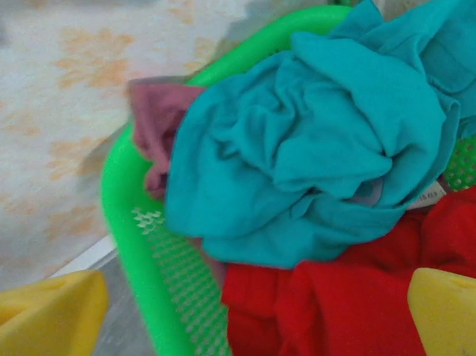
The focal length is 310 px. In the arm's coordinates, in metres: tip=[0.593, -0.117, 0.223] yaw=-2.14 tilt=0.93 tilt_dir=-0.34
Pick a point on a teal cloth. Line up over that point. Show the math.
Teal cloth: at (369, 102)
Spot straight below the gripper: (310, 298)
Error right in the image ≈ 0.049 m
Error up in the image ≈ 0.104 m
Image right, in the arm's axes = (cos(yaw), sin(yaw)) = (cos(-2.14), sin(-2.14)) = (-0.539, -0.842)
Image up, in the arm's axes = (-sin(yaw), cos(yaw)) = (0.842, -0.539)
Move = error right × image right + error up × image up = 0.049 × (-0.539, -0.842) + 0.104 × (0.842, -0.539) = (0.061, -0.097) m
New position = tip + move = (0.593, -0.117) + (0.061, -0.097) = (0.654, -0.214) m
Distance to move = √(0.061² + (-0.097)²) = 0.115 m
Lined up already (within 0.02 m)? 0.115 ≥ 0.02, so no
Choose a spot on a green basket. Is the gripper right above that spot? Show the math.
Green basket: at (176, 292)
Spot straight below the gripper: (310, 298)
Error right in the image ≈ -0.095 m
Error up in the image ≈ 0.005 m
Image right, in the arm's axes = (cos(yaw), sin(yaw)) = (cos(-2.14), sin(-2.14)) = (-0.539, -0.842)
Image up, in the arm's axes = (-sin(yaw), cos(yaw)) = (0.842, -0.539)
Move = error right × image right + error up × image up = -0.095 × (-0.539, -0.842) + 0.005 × (0.842, -0.539) = (0.055, 0.077) m
New position = tip + move = (0.593, -0.117) + (0.055, 0.077) = (0.648, -0.040) m
Distance to move = √(0.055² + 0.077²) = 0.095 m
Lined up (within 0.02 m)? 0.095 ≥ 0.02, so no
